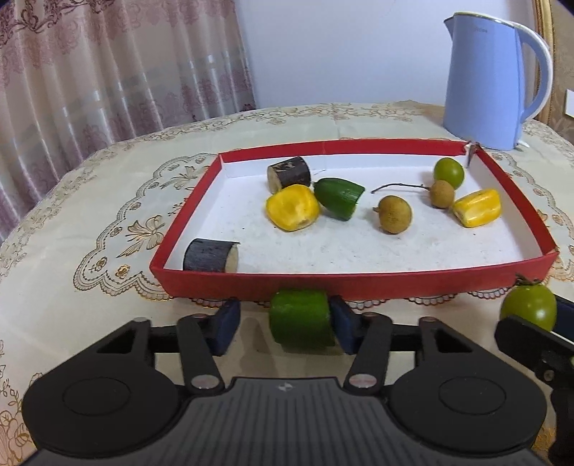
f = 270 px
What's the z-distance of the surface at (273, 334) from the camera (cm)?
14.4 cm.
Tell me how far into the scene the surface at (207, 37) sits, measured from the camera. Answer in cm.
91.9 cm.
The surface at (182, 53): how much farther than the surface at (337, 405) (cm)?
80.6 cm.
